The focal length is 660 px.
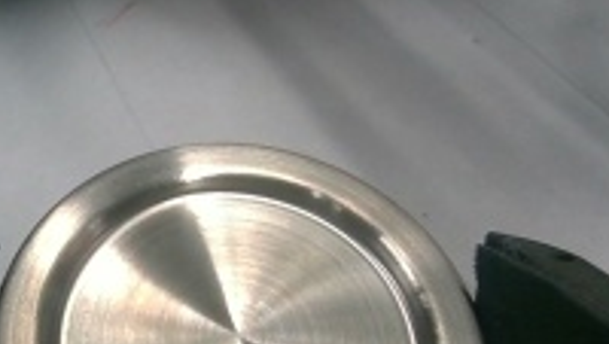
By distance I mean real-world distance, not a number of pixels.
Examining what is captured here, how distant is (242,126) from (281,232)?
0.065 m

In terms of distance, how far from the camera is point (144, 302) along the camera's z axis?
0.082 meters

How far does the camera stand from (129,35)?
17.3 centimetres

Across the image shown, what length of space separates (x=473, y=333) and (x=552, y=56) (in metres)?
0.103

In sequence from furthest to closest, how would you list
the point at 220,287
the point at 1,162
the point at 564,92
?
the point at 564,92, the point at 1,162, the point at 220,287

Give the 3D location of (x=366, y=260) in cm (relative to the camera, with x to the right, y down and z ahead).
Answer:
(0.8, 1.2, 9.2)

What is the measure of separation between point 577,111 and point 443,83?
0.093 feet

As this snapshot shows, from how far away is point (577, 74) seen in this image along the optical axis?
0.550 ft

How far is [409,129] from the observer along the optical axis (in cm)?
15.4

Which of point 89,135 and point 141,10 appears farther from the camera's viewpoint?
point 141,10

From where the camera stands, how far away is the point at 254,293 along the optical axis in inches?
3.37

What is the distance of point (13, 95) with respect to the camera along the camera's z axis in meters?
0.157

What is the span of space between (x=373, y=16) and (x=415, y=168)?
0.051 m

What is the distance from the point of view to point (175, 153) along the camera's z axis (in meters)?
0.096

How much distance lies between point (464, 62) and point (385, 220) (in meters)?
0.085

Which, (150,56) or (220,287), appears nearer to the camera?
(220,287)

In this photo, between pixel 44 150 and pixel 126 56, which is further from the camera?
pixel 126 56

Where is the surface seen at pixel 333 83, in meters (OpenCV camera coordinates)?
(0.006, -0.021, 0.163)

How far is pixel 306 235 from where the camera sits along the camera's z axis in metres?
0.092

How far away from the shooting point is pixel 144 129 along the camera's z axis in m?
0.151

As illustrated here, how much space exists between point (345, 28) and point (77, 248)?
110 mm

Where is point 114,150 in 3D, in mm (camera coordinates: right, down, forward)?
(-43, -5, 147)

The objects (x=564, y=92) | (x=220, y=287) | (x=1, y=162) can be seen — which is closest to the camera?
(x=220, y=287)
